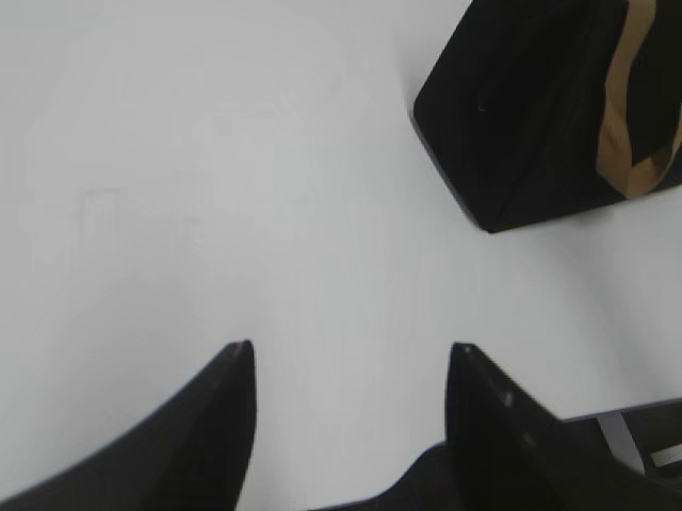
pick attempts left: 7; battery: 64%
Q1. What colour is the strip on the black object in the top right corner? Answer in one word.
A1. Tan

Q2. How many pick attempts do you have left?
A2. 7 pick attempts

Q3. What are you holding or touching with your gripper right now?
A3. Nothing; the gripper is empty

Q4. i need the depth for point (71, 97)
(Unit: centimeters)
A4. Close to 44.8 cm.

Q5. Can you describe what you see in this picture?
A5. Two dark, blurry gripper fingers are open above a mostly bare white surface, with a black object that has a tan strip at the top right and some dark items past the surface's edge at the bottom right.

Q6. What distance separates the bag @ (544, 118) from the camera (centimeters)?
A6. It's about 31.7 cm away.

